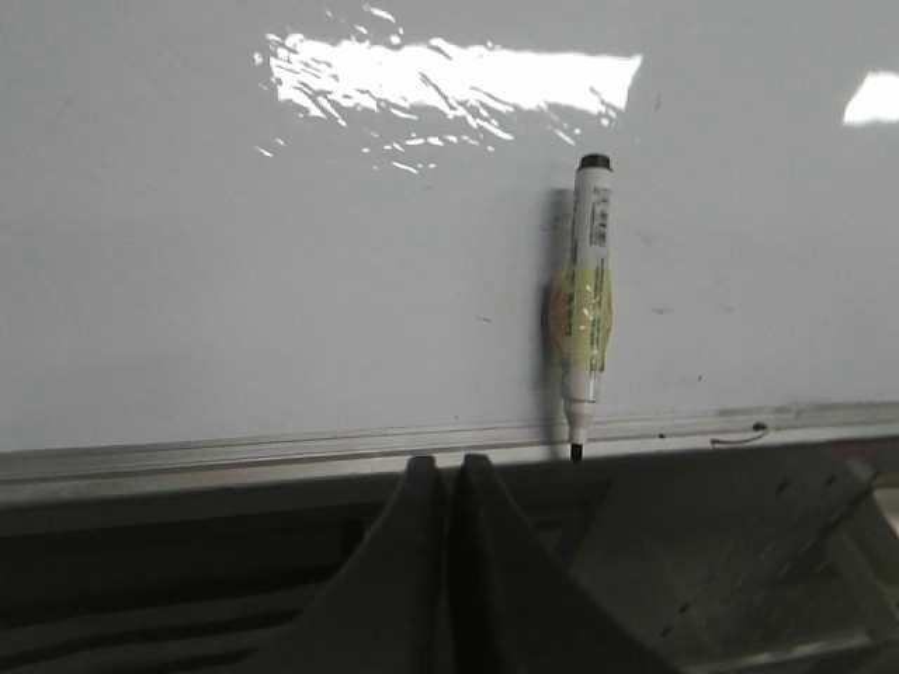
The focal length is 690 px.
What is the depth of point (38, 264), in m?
0.251
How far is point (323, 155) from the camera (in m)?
0.285
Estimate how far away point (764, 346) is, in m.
0.337
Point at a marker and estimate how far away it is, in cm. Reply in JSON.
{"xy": [587, 274], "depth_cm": 29.1}
